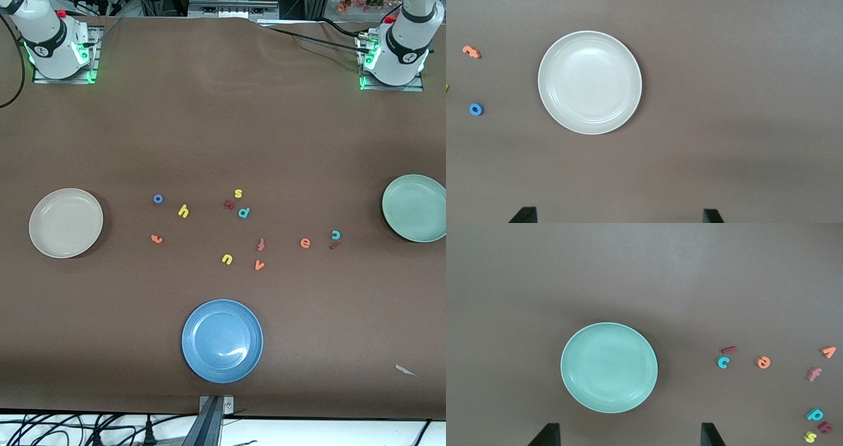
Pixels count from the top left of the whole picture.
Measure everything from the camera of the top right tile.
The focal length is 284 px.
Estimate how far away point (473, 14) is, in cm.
53.9
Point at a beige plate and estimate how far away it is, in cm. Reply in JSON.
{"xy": [589, 92], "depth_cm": 55.9}
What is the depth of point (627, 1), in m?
0.521
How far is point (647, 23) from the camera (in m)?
0.529
